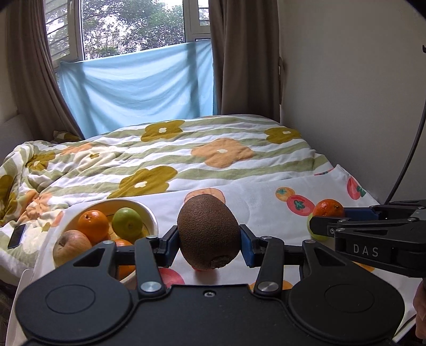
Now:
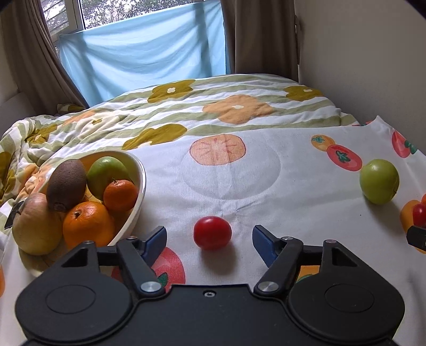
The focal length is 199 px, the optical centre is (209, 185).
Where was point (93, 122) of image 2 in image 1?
[91, 156]
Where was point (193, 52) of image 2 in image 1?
[183, 91]
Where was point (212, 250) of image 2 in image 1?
[205, 271]
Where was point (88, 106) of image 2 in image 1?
[83, 137]
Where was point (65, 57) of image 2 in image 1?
[64, 86]
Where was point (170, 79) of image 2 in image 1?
[161, 117]
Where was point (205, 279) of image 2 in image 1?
hidden
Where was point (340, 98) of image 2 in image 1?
[317, 137]
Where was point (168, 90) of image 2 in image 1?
[159, 130]
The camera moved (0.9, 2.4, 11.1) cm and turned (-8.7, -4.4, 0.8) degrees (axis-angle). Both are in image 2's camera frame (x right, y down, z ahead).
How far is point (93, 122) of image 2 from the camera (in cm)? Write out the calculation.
In image 1: (91, 156)
Lens distortion: too large to triangulate
Estimated depth: about 87.7 cm
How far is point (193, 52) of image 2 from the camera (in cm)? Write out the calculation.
In image 1: (183, 91)
Lens distortion: too large to triangulate
Estimated depth: about 124.5 cm
